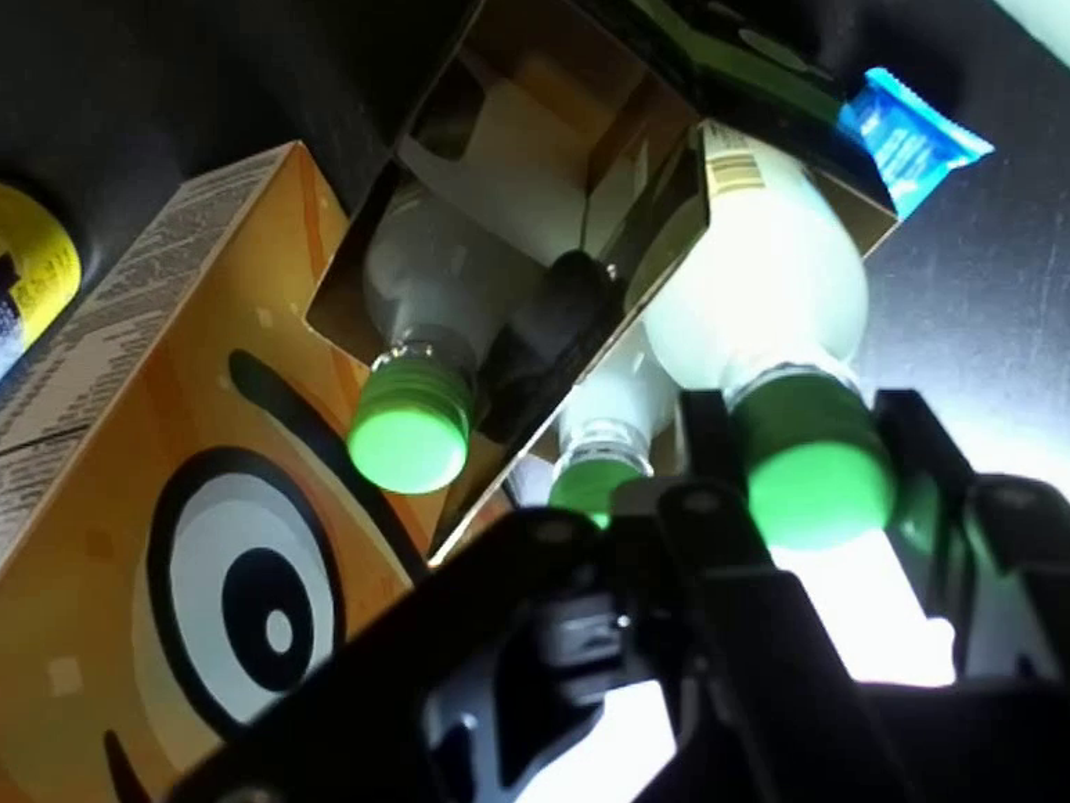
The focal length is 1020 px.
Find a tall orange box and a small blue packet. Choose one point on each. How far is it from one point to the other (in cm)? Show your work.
Tall orange box: at (242, 583), depth ≈ 24.1 cm
Small blue packet: at (907, 139), depth ≈ 33.9 cm
Gap across the image ≈ 22.3 cm
Depth gap = 33.9 - 24.1 = 9.8 cm
Distance = sqrt(gap across the image^2 + depth gap^2) = sqrt(22.3^2 + 9.8^2) = 24.4 cm
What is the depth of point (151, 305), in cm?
26.6
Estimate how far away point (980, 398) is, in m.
0.42
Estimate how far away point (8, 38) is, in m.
0.33
